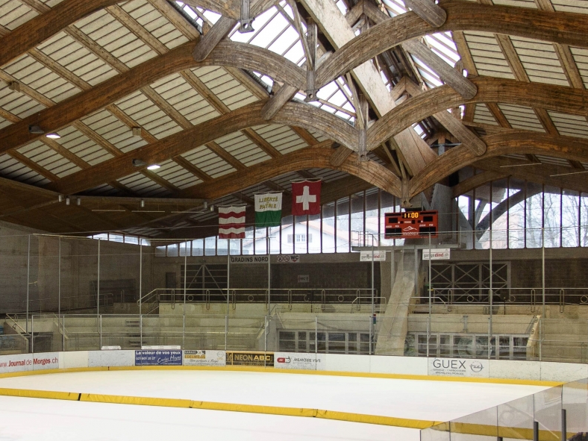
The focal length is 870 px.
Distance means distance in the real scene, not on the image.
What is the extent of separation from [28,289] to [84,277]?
908 centimetres

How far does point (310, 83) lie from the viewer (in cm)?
2834

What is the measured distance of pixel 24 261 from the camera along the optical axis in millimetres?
42418

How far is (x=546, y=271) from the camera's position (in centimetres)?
4531

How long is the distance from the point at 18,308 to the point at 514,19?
2829 cm

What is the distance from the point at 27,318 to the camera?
121 ft

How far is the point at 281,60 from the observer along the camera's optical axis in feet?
94.5

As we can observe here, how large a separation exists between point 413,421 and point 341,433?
219 centimetres

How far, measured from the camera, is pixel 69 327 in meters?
36.2

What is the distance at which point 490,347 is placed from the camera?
32.8 meters

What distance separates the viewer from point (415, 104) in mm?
32103

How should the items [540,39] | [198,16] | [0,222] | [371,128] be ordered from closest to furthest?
1. [540,39]
2. [198,16]
3. [371,128]
4. [0,222]

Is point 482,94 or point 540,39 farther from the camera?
point 482,94

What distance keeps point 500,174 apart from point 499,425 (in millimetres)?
36462

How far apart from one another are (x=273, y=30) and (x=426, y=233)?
11871 mm

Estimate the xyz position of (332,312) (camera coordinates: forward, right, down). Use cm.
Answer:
(4202, 172, 440)

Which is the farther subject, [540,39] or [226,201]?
[226,201]

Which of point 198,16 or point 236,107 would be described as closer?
point 198,16

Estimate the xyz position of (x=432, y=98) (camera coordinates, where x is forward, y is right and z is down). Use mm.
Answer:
(31673, 4672, -4206)

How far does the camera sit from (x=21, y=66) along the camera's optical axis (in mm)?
28996

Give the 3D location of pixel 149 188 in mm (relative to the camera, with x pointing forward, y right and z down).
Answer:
(42998, -7257, -1611)

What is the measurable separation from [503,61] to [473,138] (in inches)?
366

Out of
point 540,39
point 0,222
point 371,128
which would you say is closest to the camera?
point 540,39
